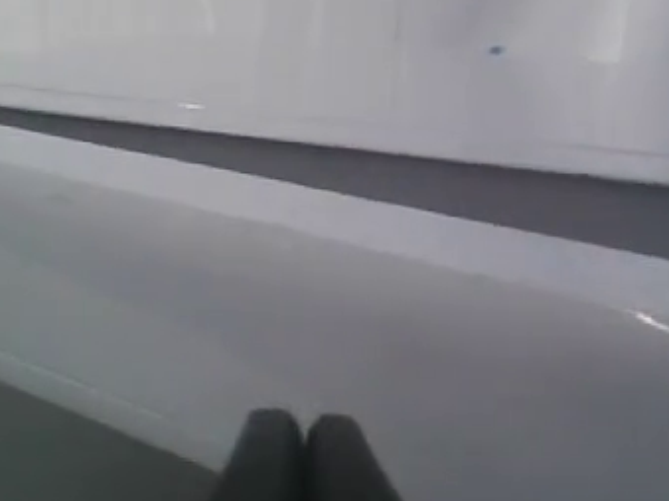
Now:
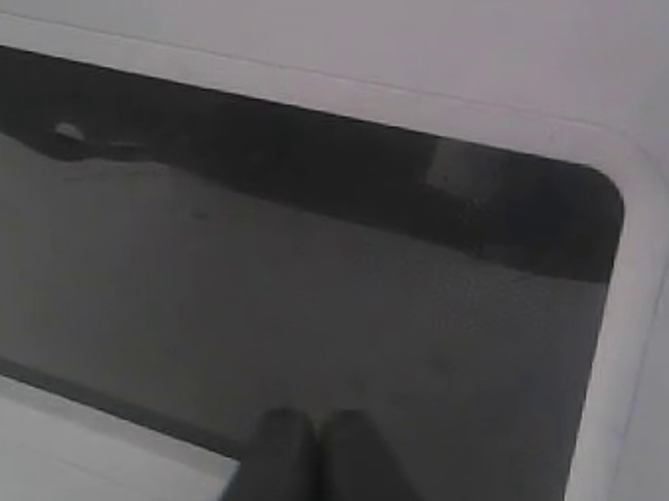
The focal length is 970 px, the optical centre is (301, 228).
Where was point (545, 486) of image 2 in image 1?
out of view
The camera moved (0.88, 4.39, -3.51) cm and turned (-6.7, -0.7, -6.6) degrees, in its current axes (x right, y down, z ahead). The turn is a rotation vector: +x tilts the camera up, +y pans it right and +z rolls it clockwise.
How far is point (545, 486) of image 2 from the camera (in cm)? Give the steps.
Match in image 1: out of view, so can't triangulate
Depth by eye ≈ 26.9 cm
